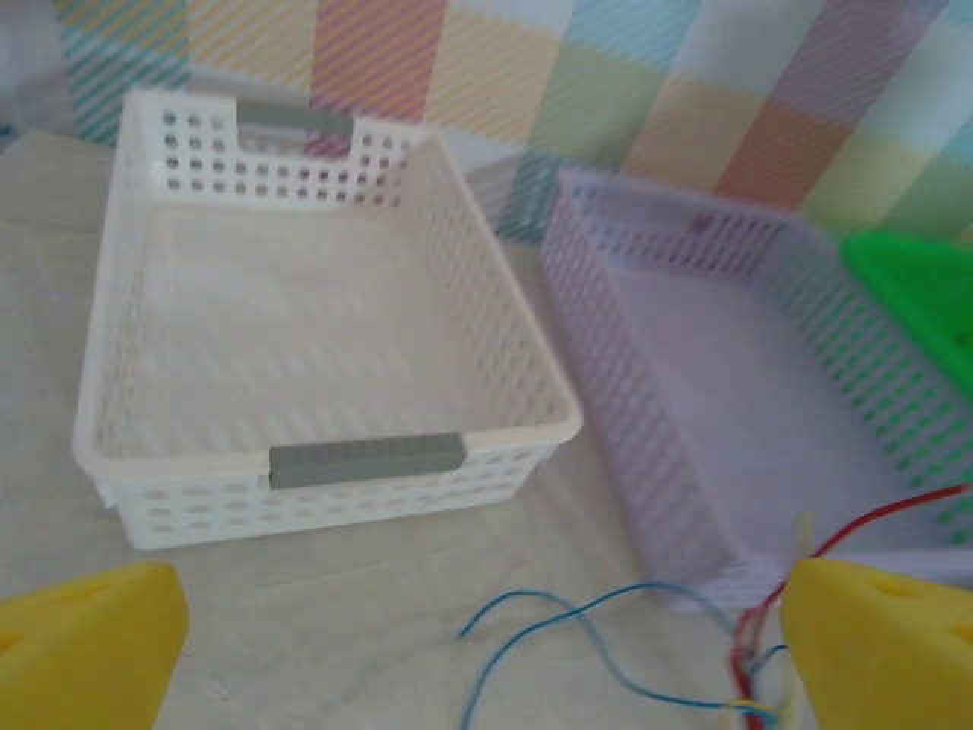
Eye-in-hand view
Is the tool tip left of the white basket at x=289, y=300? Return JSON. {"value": false}
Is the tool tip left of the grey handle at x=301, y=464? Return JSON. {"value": false}
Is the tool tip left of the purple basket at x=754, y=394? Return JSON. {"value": true}
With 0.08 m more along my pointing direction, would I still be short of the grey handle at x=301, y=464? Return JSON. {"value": true}
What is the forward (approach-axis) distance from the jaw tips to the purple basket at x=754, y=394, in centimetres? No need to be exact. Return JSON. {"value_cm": 34}
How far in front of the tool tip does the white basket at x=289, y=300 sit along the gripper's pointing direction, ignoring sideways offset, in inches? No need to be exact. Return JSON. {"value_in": 12}
